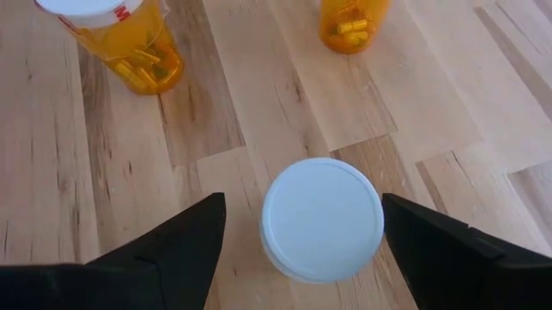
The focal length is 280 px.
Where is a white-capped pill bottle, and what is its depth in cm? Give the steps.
Position in the image: (322, 219)
Endpoints: (322, 158), (322, 282)
Size in the image = 282 - 158 = 124 px
Actual size ~ 3.5 cm
Depth = focal length * actual size / size in the image = 280 * 3.5 / 124 = 7.9 cm
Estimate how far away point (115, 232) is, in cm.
14.5
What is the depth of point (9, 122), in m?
0.165
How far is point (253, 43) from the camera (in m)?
0.185
